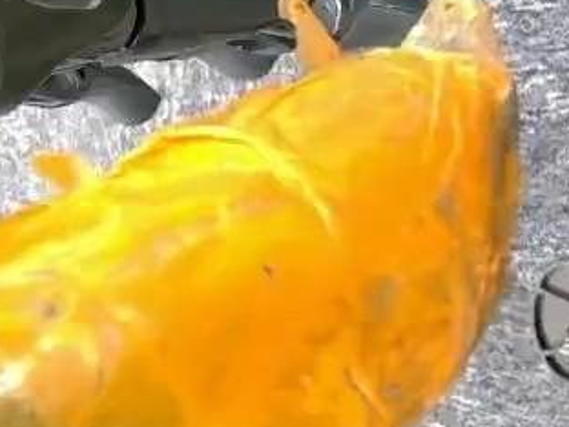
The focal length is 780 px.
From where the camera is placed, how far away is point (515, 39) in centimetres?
58.2

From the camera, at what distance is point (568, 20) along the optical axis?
21.92 inches

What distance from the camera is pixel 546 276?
58.8cm

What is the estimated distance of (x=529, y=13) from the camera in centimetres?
57.3
